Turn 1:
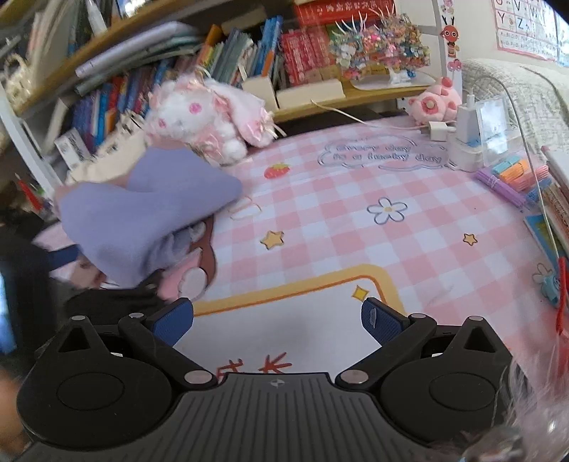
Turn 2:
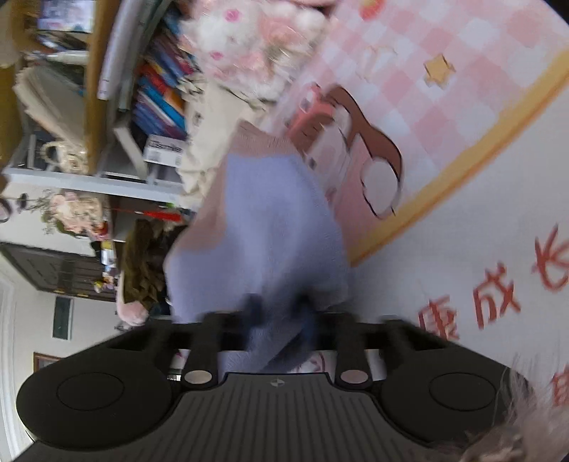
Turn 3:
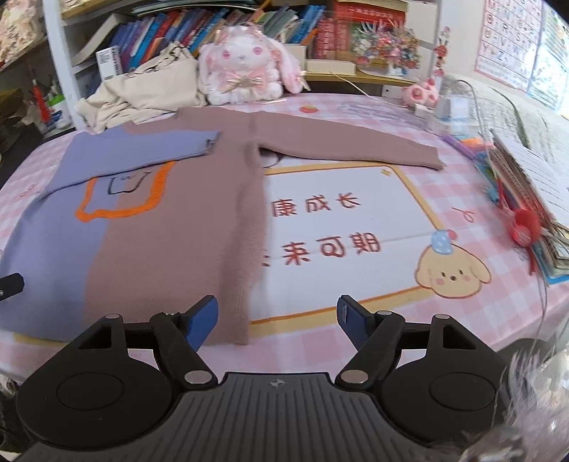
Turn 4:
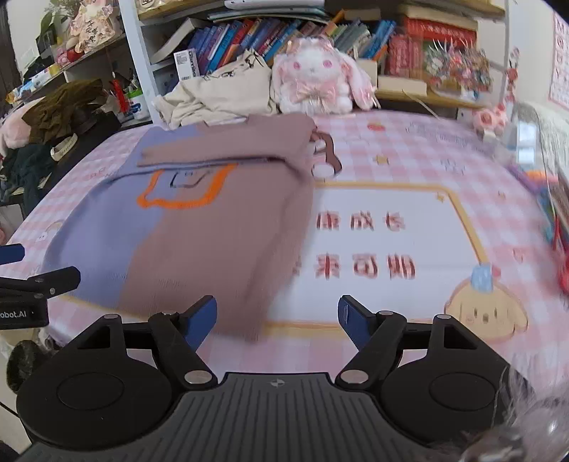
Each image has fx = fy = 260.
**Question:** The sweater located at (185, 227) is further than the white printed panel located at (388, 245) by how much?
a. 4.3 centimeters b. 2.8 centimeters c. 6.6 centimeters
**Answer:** a

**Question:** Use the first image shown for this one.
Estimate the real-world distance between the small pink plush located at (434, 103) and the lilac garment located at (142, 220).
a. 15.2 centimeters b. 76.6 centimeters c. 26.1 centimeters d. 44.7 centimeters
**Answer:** d

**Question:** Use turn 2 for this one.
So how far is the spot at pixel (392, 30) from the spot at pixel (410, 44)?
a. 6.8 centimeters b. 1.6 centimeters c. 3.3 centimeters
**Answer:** c

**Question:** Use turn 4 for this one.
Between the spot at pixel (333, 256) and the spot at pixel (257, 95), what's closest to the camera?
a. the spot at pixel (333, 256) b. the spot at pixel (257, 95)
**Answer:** a

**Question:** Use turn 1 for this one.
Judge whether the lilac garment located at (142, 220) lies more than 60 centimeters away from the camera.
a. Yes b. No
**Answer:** b

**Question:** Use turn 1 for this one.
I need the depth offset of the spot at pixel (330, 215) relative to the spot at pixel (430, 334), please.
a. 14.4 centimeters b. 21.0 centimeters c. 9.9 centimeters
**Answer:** b

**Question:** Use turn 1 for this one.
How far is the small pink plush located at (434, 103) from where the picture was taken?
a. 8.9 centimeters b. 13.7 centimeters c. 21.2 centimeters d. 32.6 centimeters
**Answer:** d

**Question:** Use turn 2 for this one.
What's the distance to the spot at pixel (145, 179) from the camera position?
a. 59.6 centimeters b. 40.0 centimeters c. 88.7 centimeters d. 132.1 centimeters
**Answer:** a

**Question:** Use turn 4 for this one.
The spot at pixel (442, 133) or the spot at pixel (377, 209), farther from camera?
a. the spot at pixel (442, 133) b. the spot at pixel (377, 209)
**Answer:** a

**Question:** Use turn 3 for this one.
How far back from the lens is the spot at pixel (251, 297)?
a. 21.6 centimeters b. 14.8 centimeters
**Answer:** a

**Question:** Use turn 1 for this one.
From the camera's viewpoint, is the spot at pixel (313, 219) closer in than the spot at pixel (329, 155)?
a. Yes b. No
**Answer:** a

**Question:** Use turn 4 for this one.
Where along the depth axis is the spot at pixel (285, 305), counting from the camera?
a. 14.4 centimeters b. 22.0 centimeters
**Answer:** b

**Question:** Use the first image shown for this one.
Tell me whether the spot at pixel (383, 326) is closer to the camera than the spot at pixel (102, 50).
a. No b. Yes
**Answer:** b

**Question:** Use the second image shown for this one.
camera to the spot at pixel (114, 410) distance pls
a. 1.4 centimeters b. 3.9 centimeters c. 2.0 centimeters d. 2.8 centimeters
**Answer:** b

